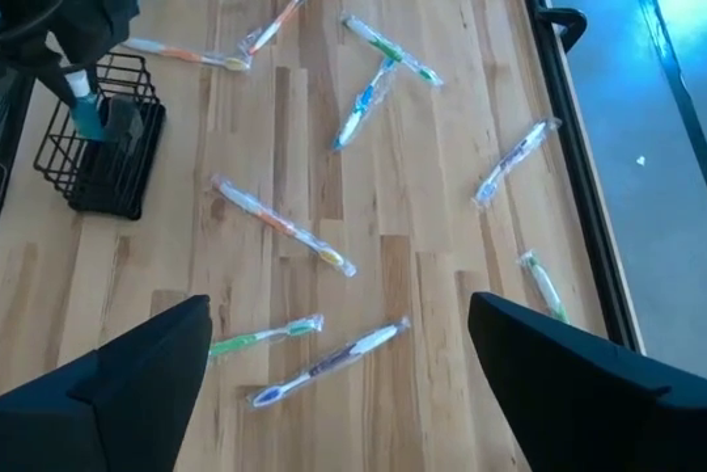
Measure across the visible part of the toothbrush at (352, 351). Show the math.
Real size: about 19.7 cm
Opposite edges: (251, 406), (408, 322)
Size in the image = sqrt((408 - 251)^2 + (406 - 322)^2) = 178 px
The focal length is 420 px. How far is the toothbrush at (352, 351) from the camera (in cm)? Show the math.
Depth = focal length * real size / size in the image = 420 * 19.7 / 178 = 46.5 cm
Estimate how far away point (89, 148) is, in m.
0.51
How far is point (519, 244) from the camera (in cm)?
53.9
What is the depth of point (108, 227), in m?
0.50
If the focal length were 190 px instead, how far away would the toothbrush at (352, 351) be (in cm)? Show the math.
Depth = focal length * real size / size in the image = 190 * 19.7 / 178 = 21.0 cm
